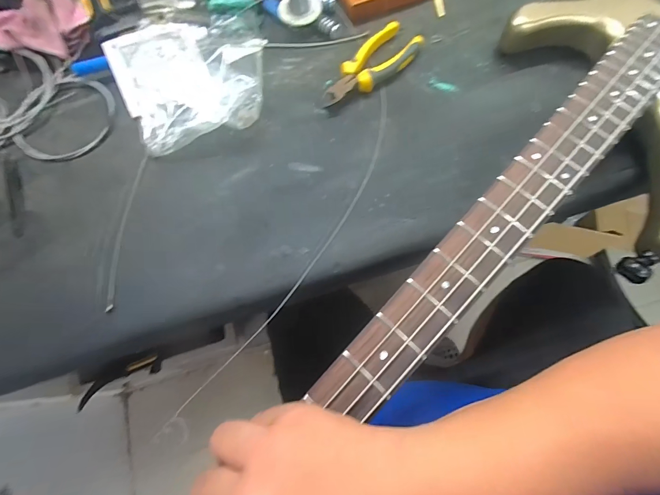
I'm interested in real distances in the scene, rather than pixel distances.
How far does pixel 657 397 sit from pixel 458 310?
111 millimetres

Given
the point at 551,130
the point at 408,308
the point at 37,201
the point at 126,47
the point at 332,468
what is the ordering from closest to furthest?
the point at 332,468
the point at 408,308
the point at 551,130
the point at 37,201
the point at 126,47

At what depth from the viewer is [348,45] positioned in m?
0.411

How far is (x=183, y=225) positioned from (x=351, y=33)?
12.70 inches

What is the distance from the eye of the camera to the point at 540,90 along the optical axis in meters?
0.373

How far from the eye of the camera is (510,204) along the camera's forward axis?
10.62 inches

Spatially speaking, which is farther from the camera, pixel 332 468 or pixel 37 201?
pixel 37 201

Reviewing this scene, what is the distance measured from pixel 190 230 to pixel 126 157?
4.71 inches

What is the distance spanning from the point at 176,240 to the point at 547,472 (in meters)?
0.342

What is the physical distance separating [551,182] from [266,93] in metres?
0.321

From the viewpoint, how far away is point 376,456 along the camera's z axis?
0.171 meters

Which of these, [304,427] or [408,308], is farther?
[408,308]

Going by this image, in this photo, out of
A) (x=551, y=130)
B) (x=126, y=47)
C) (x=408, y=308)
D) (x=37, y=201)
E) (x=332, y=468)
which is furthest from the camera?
(x=126, y=47)

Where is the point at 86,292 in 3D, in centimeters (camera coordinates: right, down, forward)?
(-23.3, 4.3, 30.6)

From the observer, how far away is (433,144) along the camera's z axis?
358 mm

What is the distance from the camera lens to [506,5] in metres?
0.429

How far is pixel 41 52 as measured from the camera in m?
0.395

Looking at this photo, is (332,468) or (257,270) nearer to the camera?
(332,468)

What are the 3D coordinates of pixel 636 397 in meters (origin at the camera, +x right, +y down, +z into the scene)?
(0.170, 0.083, 0.178)

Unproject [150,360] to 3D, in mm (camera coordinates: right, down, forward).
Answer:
(-412, 261, 738)

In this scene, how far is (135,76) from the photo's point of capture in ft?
1.273

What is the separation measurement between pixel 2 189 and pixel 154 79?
206 mm

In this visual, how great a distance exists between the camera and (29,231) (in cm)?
33.5
